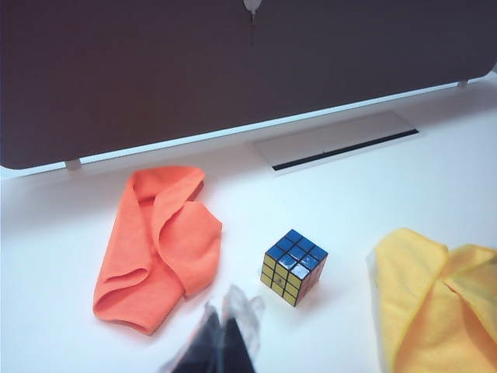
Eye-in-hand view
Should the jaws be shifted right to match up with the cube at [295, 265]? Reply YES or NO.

YES

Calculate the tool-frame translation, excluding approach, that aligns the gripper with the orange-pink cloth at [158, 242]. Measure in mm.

left by 115, then down by 196

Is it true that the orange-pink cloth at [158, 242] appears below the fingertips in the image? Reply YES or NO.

NO

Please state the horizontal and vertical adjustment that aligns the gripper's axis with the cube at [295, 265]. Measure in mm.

right by 55, then down by 205

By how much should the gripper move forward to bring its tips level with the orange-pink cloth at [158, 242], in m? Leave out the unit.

0.290

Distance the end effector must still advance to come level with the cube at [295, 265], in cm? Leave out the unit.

25.7

